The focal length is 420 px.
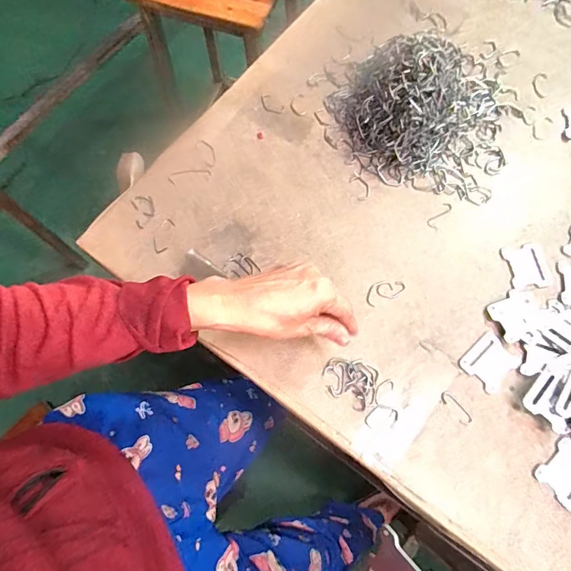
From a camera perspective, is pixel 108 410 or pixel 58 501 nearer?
pixel 58 501

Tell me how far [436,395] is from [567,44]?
0.52m

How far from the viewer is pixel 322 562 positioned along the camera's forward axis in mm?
698

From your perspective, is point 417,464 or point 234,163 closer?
point 417,464

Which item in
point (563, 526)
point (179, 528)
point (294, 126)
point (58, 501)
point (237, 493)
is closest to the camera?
point (58, 501)

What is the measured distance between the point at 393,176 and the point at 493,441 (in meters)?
0.31

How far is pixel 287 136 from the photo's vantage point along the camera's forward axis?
0.53 m

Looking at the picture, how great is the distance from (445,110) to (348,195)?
0.472 feet

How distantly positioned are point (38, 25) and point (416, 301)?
2097mm

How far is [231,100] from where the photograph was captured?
0.54 metres

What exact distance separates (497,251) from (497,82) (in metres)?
0.24

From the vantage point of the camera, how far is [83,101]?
57.73 inches

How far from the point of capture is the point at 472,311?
45.3 cm

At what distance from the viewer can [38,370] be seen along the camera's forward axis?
1.092 feet

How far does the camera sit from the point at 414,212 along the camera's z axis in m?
0.49

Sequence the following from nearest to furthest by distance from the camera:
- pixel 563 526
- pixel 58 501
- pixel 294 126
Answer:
pixel 58 501 < pixel 563 526 < pixel 294 126

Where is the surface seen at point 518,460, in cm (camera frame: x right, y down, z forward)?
(22.3, 16.7, 40.4)

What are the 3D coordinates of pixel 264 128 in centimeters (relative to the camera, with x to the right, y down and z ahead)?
(-2.6, -19.6, 52.7)

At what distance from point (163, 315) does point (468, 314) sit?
12.40 inches

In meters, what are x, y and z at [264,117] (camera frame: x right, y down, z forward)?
(-0.027, -0.212, 0.535)

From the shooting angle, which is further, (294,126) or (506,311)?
(294,126)

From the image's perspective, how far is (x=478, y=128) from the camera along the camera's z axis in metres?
0.53

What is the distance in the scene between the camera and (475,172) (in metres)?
0.51
